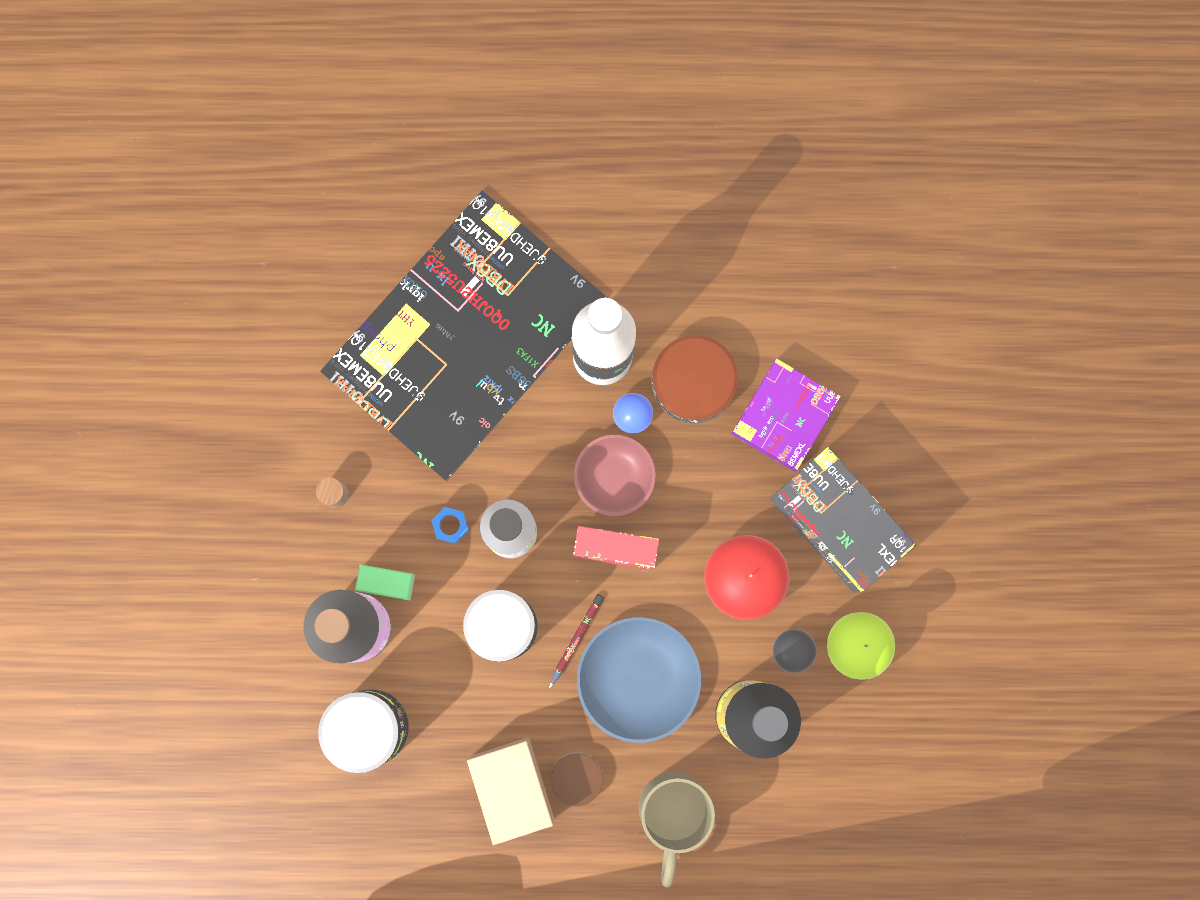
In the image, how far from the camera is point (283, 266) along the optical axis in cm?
184.0

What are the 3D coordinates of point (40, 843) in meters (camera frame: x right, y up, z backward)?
(-0.547, -0.384, -1.778)

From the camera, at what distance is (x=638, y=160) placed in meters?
1.854

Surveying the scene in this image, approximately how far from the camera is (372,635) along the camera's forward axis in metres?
1.667

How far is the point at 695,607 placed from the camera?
5.928 feet

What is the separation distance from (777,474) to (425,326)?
0.383 metres

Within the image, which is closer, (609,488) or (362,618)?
(362,618)

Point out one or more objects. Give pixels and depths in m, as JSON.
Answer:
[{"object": "box", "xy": [616, 548], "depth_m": 1.736}, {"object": "bowl", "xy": [638, 680], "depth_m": 1.795}]

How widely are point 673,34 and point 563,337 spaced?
336 millimetres

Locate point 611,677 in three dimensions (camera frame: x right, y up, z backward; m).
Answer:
(0.011, -0.224, -1.795)

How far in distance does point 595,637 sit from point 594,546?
0.329 feet

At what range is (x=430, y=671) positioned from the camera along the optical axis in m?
1.798

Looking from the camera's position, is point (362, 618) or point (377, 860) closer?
point (362, 618)

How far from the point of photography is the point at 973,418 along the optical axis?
1.829 m

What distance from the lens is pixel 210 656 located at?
5.899 ft

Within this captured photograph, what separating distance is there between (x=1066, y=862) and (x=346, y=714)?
71.7 centimetres

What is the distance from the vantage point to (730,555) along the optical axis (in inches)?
68.67
